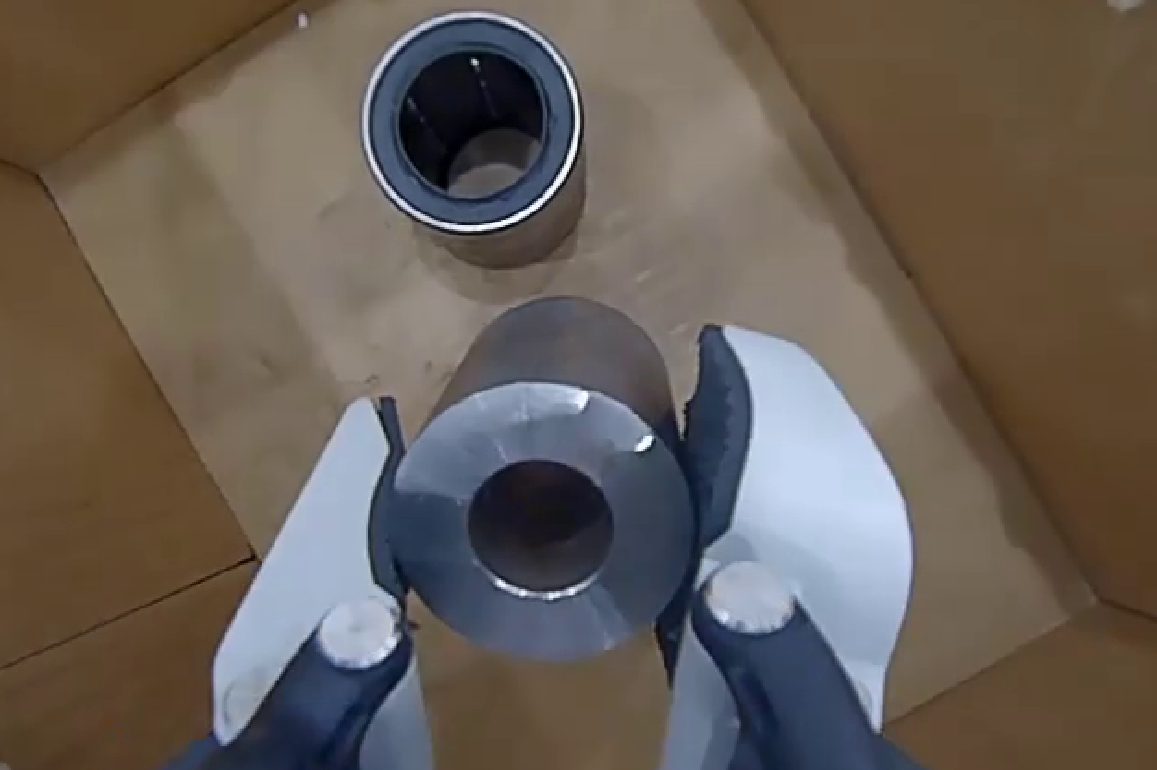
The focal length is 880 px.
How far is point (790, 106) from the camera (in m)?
0.264
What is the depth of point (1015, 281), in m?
0.208
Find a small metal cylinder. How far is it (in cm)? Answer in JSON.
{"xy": [468, 120], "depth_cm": 24.7}
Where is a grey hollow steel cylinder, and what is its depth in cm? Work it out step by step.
Pixel: (542, 506)
Edge pixels: (388, 511), (679, 456)
Apparent size = sqrt((679 - 388)**2 + (511 - 456)**2) = 296 px
Physical size ~ 3.3 cm
Distance from the camera = focal length * physical size / apparent size = 880 * 3.3 / 296 = 9.8 cm
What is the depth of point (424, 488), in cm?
9.8
